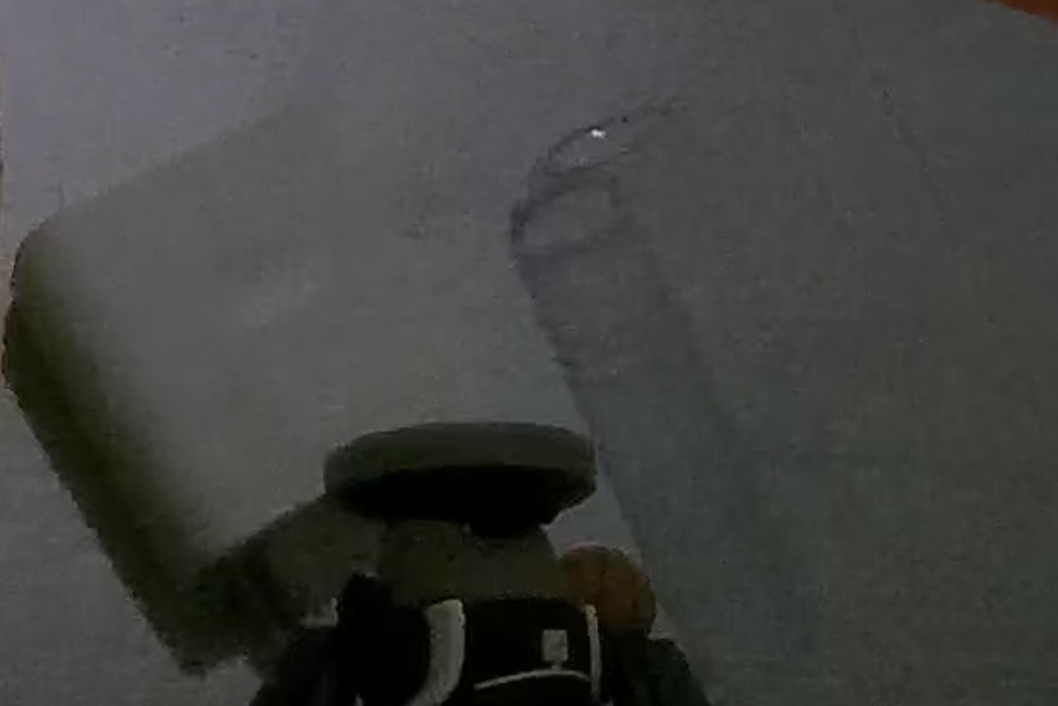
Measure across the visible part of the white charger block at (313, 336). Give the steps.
Real size ≈ 8.5 cm
Edge pixels: (71, 483), (493, 229)
Size in pixels = √((493 - 71)² + (483 - 229)²) = 493 px
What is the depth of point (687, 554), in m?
0.255
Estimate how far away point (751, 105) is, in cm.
29.2
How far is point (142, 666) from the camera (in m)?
0.222
